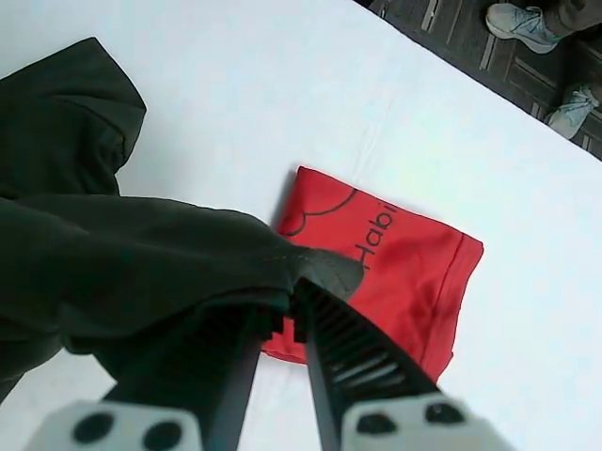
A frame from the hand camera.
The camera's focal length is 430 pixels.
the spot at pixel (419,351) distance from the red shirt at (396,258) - 7.1 centimeters
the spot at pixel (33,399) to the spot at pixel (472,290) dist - 34.0 centimeters
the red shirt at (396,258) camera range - 33.4 centimeters
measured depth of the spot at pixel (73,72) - 29.6 centimeters
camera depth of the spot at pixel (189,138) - 31.7 centimeters
